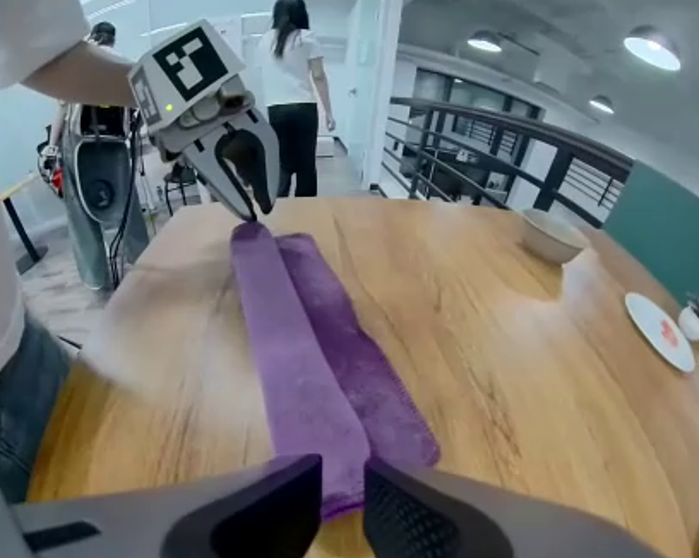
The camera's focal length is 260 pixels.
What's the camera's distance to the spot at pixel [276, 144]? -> Maybe 28.1 cm.
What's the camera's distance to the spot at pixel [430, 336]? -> Maybe 21.4 cm.
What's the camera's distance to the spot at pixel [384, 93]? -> Maybe 228.4 cm.
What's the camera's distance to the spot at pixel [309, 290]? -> Maybe 24.9 cm.
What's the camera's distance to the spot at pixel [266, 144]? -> Maybe 27.2 cm.
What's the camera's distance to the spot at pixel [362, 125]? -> Maybe 272.6 cm.
